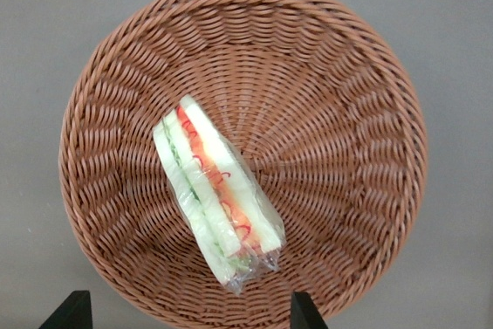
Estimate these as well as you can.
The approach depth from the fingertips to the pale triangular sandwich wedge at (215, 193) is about 7.2 cm.
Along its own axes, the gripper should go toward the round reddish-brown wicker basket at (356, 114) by 13.1 cm to the right and 9.3 cm up.
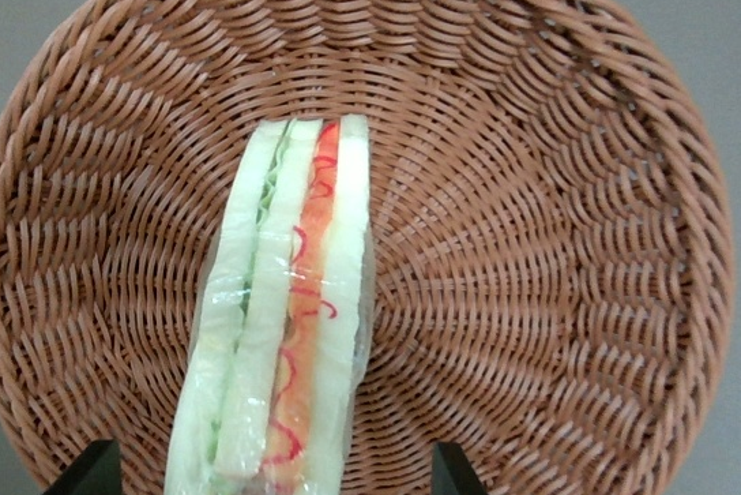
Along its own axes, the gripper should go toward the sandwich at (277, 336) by 0.0 cm to the left and 3.7 cm up.
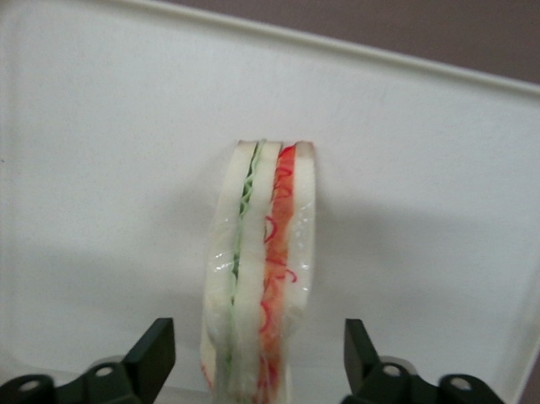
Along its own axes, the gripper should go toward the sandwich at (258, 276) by 0.0 cm to the left and 2.9 cm up.
